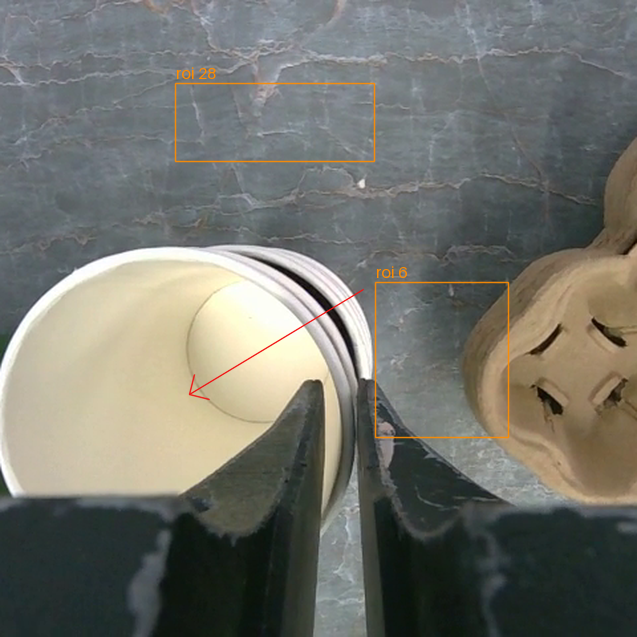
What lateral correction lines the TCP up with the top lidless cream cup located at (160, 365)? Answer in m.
0.065 metres left

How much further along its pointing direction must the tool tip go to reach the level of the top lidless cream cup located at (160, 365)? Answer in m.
0.040 metres

